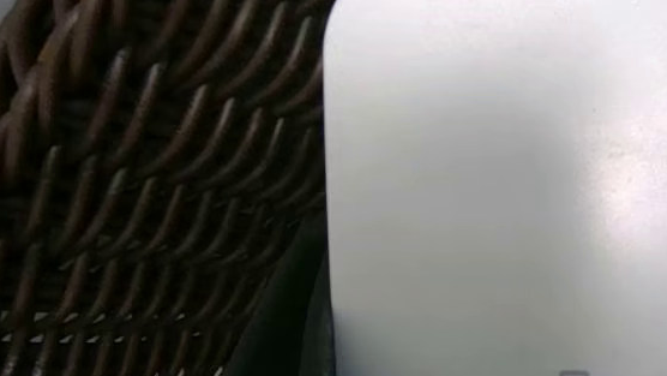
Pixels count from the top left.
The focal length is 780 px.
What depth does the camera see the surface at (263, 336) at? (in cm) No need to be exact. 10
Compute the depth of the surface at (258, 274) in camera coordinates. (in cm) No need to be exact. 18
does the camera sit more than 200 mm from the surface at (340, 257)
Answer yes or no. no
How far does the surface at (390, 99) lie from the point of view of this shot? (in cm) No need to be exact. 11
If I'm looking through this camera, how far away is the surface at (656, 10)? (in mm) 98
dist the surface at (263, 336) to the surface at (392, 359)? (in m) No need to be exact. 0.02
